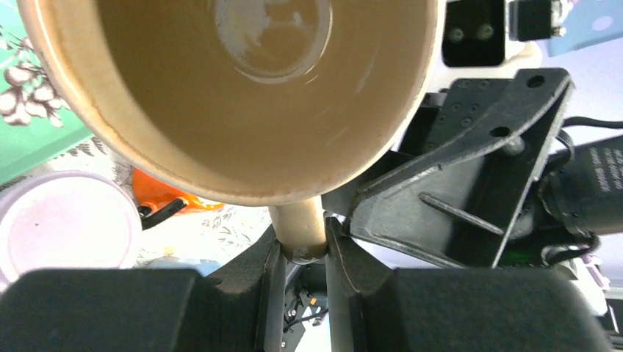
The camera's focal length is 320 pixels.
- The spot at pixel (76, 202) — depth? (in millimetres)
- 238mm
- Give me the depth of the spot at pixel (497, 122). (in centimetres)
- 14.0cm
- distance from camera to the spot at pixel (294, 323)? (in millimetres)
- 570mm
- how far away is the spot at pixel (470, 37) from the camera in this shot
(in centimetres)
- 18.9cm
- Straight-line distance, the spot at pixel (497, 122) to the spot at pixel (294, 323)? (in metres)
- 0.530m
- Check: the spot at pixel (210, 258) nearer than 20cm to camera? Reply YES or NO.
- NO
